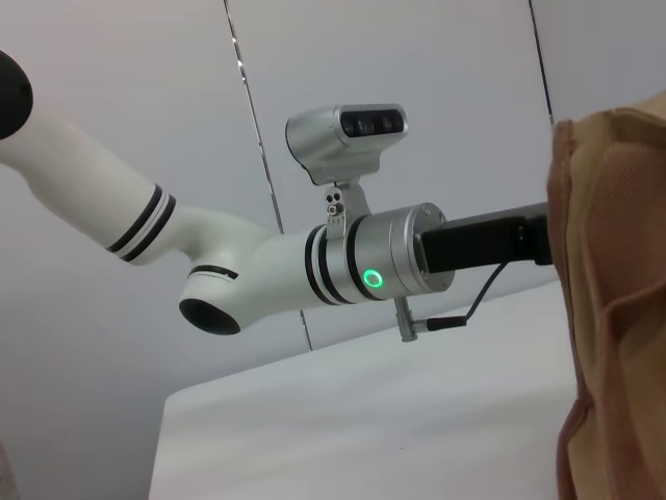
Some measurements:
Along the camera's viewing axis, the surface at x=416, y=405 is 0.58 m out.
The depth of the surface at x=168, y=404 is 0.74 m.
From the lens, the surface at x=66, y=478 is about 0.78 m away.
